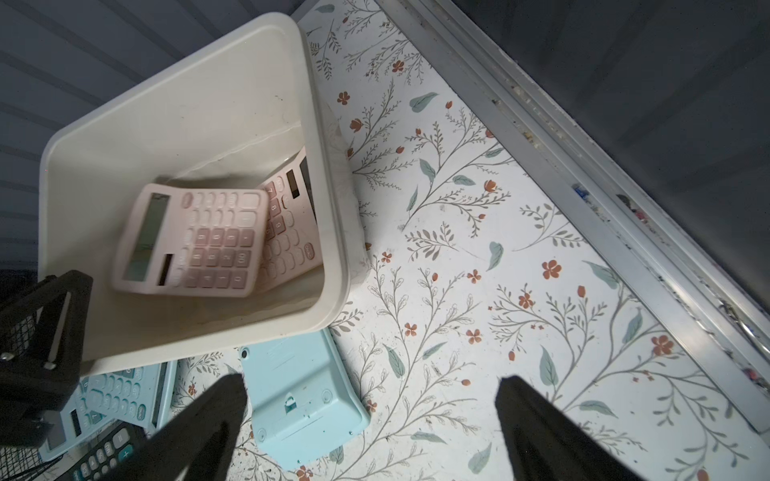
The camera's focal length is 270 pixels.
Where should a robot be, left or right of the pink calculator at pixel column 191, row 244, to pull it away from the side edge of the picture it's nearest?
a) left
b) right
b

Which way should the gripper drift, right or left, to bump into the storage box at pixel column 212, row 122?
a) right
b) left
b

